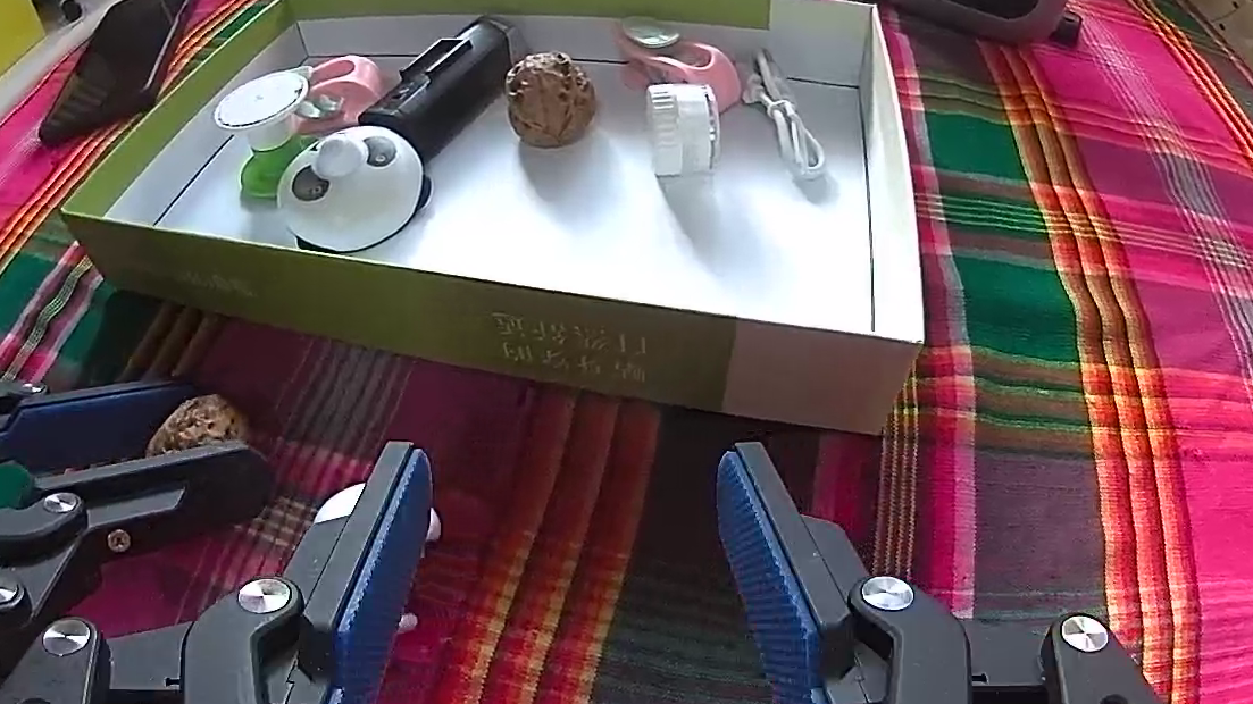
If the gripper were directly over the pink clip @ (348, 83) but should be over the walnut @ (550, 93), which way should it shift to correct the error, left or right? right
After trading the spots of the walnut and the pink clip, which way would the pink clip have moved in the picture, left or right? right
